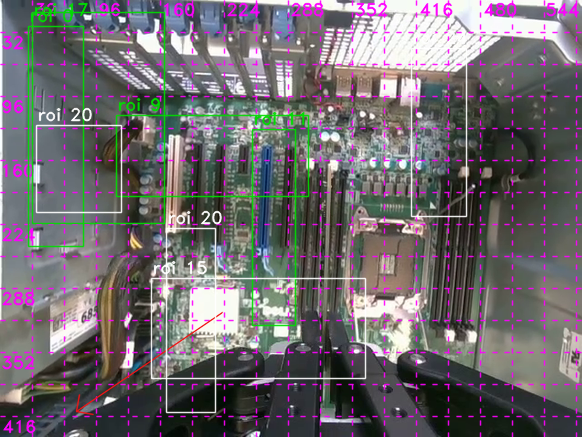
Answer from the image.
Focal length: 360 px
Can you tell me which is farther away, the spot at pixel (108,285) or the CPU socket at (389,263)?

The CPU socket at (389,263).

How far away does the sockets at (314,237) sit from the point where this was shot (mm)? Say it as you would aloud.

Three hundred twenty-four millimetres.

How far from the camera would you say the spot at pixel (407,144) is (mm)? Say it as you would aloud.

Three hundred twenty-two millimetres.

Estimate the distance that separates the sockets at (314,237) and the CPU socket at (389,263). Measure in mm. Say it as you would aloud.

Seventy-four millimetres.

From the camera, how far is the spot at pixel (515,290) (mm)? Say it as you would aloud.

Two hundred ninety millimetres.

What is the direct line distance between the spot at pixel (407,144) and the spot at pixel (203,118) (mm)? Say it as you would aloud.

One hundred eighty-five millimetres.

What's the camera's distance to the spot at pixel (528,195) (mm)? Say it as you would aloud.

Two hundred eighty-two millimetres.

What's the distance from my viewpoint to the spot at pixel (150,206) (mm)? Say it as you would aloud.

Three hundred twenty-two millimetres.

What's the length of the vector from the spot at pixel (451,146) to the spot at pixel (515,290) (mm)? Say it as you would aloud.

One hundred thirty-four millimetres.

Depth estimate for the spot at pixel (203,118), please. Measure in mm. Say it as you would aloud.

Three hundred eighteen millimetres.

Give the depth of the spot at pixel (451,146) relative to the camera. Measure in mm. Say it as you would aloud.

Three hundred twenty-three millimetres.

